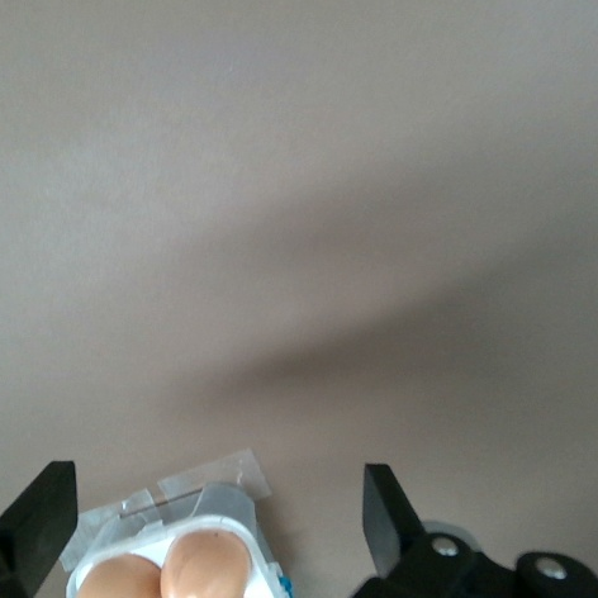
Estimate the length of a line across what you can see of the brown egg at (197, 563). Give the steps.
Real span ≈ 4.0 cm
Endpoints: (165, 563), (250, 563)
Span in the image = 250 − 165 = 85 px
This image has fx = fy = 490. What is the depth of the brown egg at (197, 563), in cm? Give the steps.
Depth = focal length × real span / span in the image = 490 × 4.0 / 85 = 23.1 cm
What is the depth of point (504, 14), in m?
0.217
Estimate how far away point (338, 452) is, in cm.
26.1
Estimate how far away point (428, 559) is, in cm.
10.0
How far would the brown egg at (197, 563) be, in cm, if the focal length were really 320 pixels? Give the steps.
Depth = focal length × real span / span in the image = 320 × 4.0 / 85 = 15.1 cm
